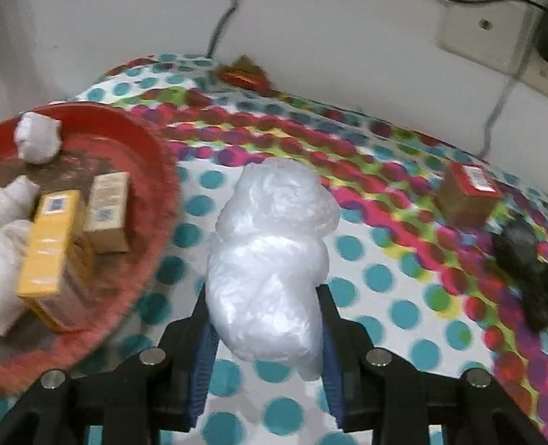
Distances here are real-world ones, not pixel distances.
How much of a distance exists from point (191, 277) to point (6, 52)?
1.02m

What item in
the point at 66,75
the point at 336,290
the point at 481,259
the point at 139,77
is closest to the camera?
the point at 336,290

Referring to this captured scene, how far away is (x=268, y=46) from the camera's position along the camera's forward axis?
39.2 cm

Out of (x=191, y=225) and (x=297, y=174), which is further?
(x=191, y=225)

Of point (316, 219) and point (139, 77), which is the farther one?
point (139, 77)

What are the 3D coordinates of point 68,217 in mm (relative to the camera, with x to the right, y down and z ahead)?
(-137, -2, 195)

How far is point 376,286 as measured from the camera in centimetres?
24.1

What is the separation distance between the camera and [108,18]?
459 millimetres

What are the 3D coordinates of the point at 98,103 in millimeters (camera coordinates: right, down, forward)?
(-192, -128, 316)

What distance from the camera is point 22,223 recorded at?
7.62 inches

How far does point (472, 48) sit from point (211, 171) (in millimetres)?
302

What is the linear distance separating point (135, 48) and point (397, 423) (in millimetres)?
603

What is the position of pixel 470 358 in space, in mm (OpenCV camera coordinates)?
(142, 100, 201)

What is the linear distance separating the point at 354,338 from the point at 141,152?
285mm

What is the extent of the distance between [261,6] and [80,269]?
356 millimetres

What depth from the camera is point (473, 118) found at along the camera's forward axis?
331 millimetres

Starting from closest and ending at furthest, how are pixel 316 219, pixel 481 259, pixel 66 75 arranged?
1. pixel 316 219
2. pixel 481 259
3. pixel 66 75

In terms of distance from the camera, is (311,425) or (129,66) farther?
(129,66)

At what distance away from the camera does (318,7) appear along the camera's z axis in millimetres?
328

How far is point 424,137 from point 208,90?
27.7 cm

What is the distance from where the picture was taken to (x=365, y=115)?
393 mm

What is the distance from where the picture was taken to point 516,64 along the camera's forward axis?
257 mm

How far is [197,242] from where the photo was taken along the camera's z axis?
256 mm
